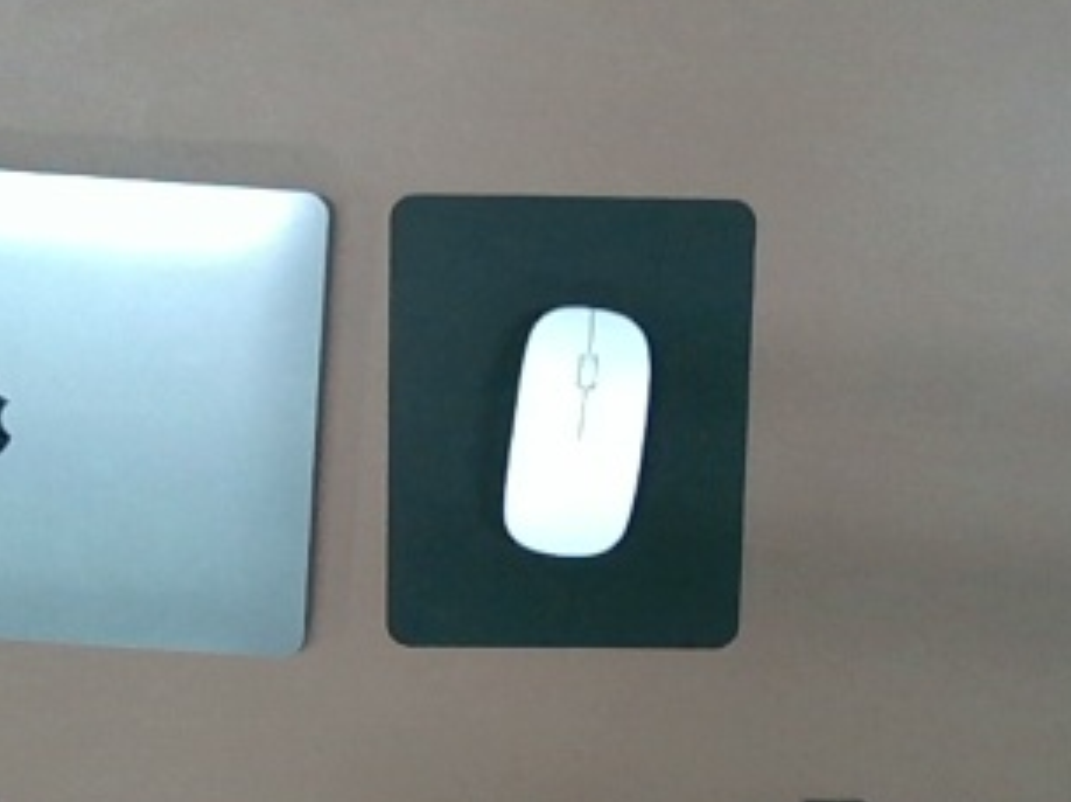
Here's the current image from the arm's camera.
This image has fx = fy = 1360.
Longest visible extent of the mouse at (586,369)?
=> 11.0 cm.
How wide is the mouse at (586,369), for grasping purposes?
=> 5.7 cm.
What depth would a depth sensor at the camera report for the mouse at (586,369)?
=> 59.4 cm.
